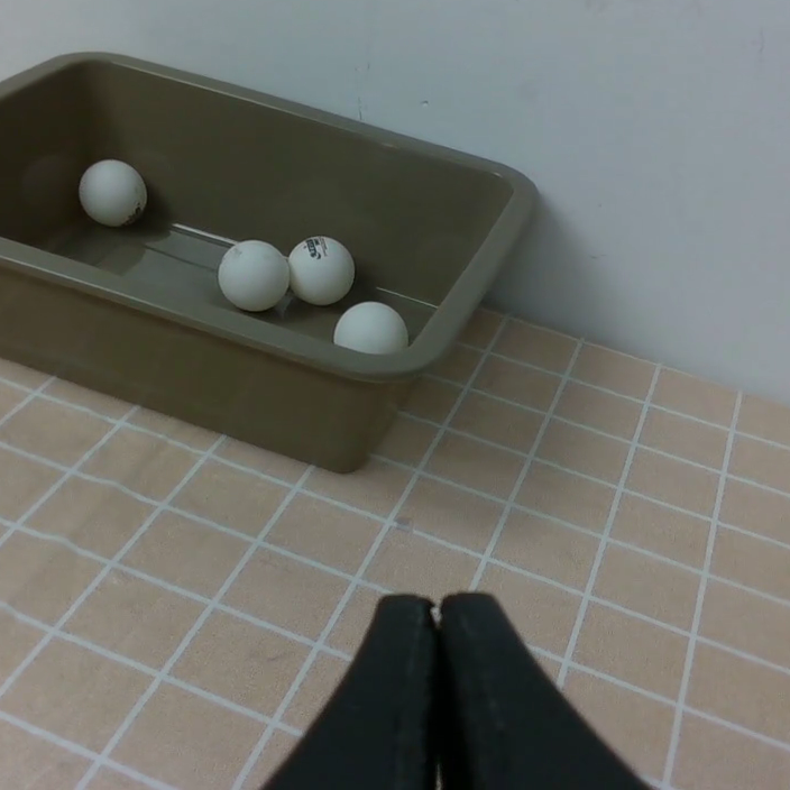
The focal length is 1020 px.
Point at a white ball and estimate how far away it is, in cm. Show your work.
Location: (109, 189)
Endpoints: (79, 193), (146, 193)
Span in pixels = 146 - 79 = 67 px
Real span ~ 3.9 cm
Depth = focal length * real span / span in pixels = 1020 * 3.9 / 67 = 59.4 cm
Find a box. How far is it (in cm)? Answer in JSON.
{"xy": [84, 299], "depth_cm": 45.4}
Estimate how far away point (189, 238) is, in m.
0.64
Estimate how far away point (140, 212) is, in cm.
63.5
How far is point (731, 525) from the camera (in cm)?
50.6
